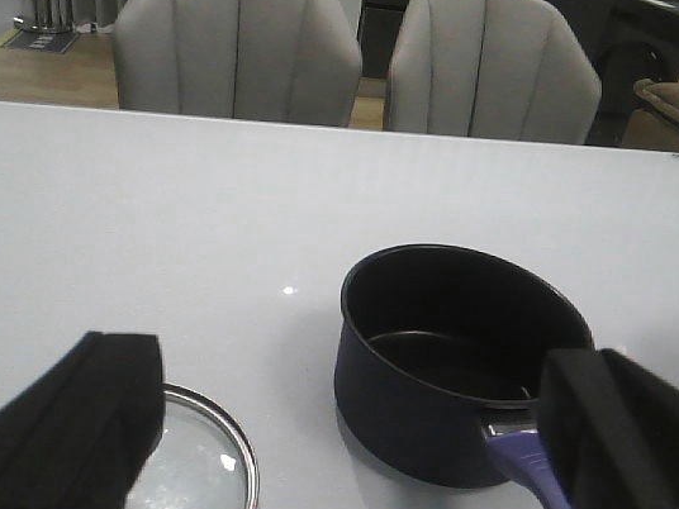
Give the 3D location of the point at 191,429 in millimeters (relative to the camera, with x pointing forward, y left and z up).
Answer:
(414, 96, -114)

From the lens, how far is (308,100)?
4.249ft

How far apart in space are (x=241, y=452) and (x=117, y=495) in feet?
1.080

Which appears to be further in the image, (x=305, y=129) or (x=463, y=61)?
(x=463, y=61)

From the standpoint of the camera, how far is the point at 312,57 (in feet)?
4.144

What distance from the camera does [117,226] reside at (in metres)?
0.612

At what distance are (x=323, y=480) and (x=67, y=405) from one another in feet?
1.100

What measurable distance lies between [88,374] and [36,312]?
1.479 feet

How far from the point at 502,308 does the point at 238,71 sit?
1002 mm

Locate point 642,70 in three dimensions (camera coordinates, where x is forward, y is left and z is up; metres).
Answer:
(2.051, -1.017, 0.618)

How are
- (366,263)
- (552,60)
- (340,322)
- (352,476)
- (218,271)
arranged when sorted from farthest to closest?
(552,60), (218,271), (340,322), (366,263), (352,476)

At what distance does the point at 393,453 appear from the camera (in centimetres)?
39.5

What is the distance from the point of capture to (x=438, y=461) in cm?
37.9

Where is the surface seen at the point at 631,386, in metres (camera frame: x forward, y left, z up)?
(0.086, -0.040, -0.018)

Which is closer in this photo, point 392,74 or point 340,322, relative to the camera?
point 340,322

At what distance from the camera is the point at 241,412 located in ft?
1.420

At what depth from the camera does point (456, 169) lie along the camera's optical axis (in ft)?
2.798

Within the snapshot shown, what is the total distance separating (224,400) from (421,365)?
0.153 metres

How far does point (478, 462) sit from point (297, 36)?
107.8 centimetres

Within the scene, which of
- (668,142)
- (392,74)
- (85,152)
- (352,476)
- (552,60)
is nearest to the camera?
(352,476)

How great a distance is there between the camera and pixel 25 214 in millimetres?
608

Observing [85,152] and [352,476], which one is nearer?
[352,476]

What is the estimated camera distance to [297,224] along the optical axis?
662mm
